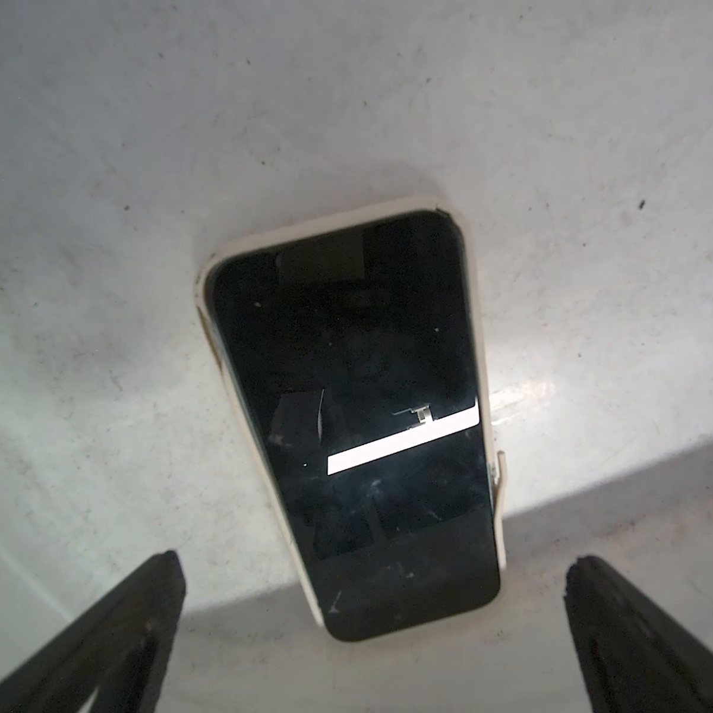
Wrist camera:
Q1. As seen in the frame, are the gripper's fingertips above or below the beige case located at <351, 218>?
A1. Below

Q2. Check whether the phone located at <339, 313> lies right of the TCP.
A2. No

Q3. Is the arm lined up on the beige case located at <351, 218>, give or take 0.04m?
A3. No

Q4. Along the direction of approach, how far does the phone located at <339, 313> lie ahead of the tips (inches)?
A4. Roughly 2.0in

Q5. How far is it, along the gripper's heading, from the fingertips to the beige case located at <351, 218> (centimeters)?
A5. Roughly 5.5cm

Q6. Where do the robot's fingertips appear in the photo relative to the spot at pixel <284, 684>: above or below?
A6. Above

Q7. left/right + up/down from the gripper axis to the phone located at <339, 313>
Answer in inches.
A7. Left 0.5in / up 1.7in

